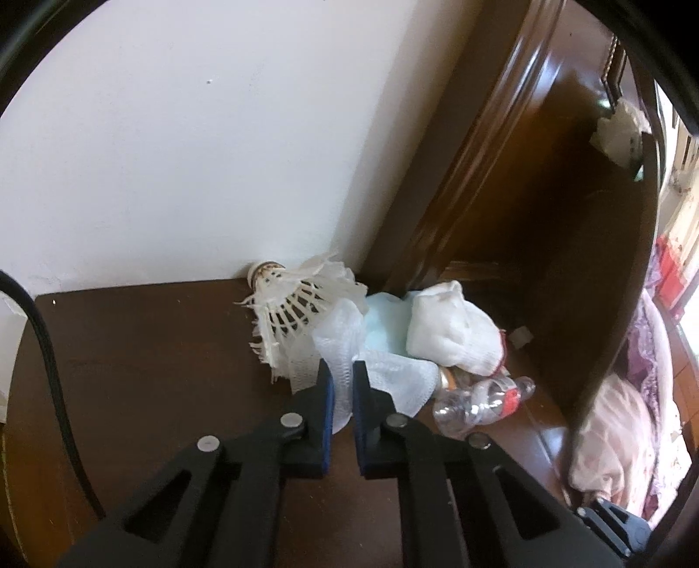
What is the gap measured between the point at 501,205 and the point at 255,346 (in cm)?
22.0

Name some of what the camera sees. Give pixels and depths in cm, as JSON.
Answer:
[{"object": "pale blue mask", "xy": [385, 323], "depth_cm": 16.4}, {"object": "white knitted glove", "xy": [455, 332], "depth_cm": 14.7}, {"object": "white shuttlecock", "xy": [293, 306], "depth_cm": 12.5}, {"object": "white gauze cloth", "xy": [341, 337], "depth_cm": 11.6}]

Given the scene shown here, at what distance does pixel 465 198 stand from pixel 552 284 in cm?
15.0

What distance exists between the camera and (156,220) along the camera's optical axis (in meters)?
0.131

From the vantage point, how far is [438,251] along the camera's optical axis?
0.190m

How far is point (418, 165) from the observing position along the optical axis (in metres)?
0.154

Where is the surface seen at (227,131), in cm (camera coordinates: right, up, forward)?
(-5.8, 8.7, 11.2)

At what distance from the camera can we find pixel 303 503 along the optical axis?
0.328 ft

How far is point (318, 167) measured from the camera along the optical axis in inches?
5.83

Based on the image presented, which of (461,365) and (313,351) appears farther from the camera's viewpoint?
(461,365)

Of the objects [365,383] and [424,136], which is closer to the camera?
[365,383]

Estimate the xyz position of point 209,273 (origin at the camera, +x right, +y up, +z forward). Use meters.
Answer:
(-0.091, 0.017, 0.176)

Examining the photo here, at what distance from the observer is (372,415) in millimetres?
81

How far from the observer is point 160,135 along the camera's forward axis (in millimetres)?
97

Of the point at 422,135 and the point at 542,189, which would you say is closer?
the point at 422,135

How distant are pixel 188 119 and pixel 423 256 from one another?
0.576 feet

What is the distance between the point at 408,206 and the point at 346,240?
2.15 inches

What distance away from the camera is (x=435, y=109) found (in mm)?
133
